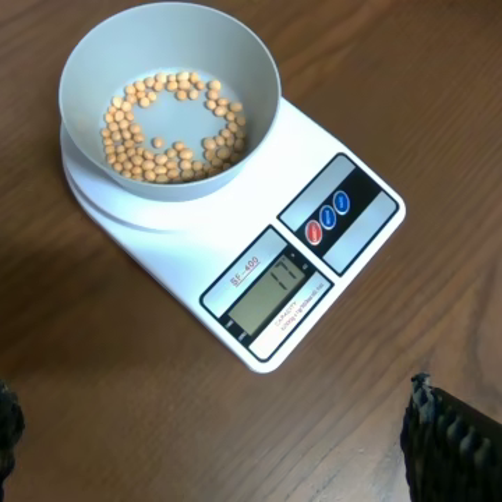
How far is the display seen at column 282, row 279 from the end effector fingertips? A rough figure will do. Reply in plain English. The display seen at column 282, row 279 is 19cm away.
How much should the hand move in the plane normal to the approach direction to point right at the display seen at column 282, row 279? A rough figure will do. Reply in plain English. It's 4cm right and 7cm down in the gripper's frame.
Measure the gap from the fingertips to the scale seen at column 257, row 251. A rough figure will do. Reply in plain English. 19cm, roughly.
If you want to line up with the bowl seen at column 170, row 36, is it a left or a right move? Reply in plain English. For the bowl seen at column 170, row 36, it's left.
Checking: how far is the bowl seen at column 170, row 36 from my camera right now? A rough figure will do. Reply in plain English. I'd say 28cm.
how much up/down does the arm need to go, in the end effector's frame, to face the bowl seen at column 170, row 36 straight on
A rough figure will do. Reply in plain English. It's 7cm up.
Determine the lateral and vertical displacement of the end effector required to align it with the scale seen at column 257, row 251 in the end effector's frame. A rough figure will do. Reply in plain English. To line the gripper up with the scale seen at column 257, row 251 in its own frame, it should move 3cm right and 5cm down.
